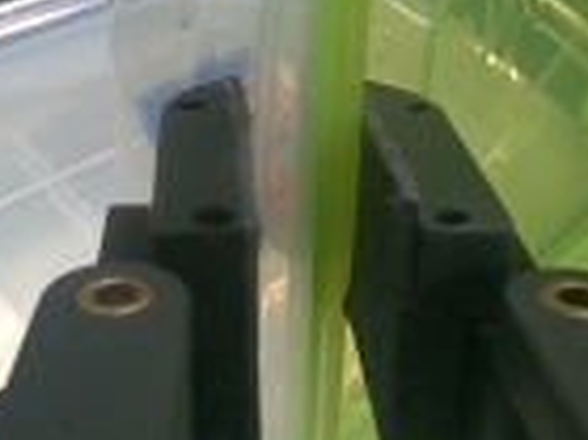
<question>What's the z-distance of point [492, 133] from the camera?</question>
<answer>200 millimeters</answer>
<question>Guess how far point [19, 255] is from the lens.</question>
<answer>168 millimeters</answer>
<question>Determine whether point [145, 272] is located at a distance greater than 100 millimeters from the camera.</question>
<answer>no</answer>
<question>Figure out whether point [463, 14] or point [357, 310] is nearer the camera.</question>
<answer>point [357, 310]</answer>
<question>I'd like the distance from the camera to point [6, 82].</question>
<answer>192 millimeters</answer>
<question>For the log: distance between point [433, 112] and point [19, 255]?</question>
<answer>92 millimeters</answer>
